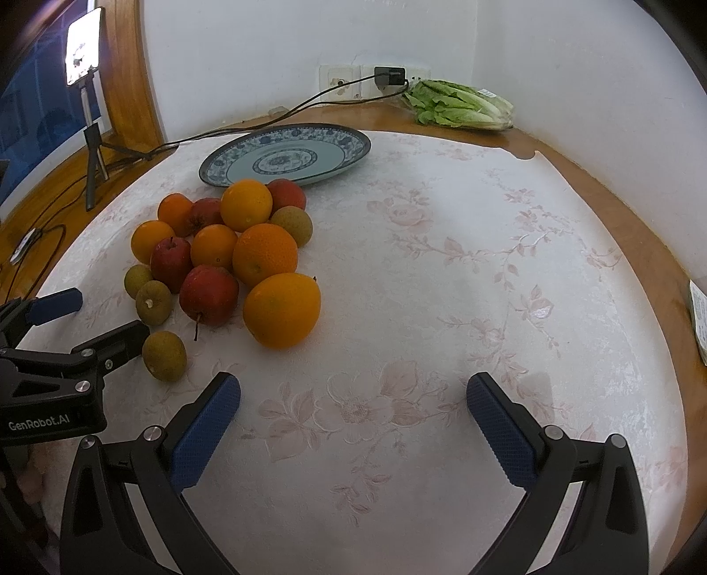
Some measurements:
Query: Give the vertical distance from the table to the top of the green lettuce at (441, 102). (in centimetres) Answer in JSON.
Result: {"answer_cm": 6}
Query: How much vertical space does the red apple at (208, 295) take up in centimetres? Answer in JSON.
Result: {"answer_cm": 3}
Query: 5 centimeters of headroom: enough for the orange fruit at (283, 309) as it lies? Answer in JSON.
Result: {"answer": true}
